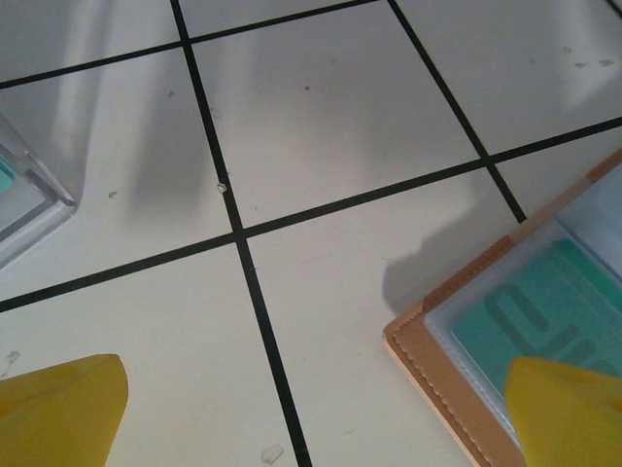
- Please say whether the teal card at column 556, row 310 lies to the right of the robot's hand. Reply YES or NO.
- YES
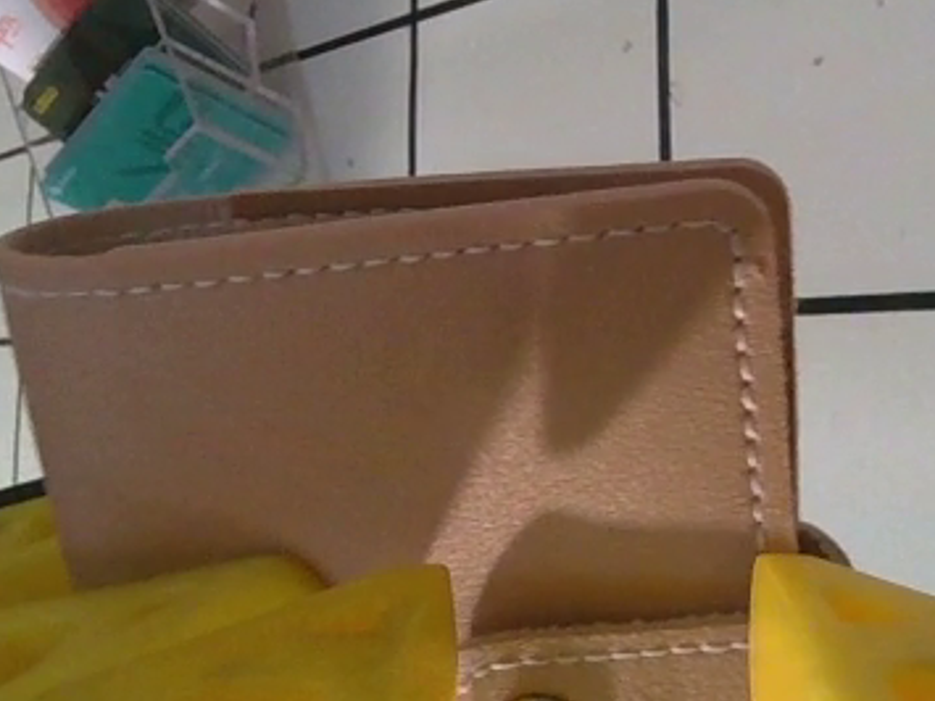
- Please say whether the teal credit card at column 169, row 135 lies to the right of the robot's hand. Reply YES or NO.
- NO
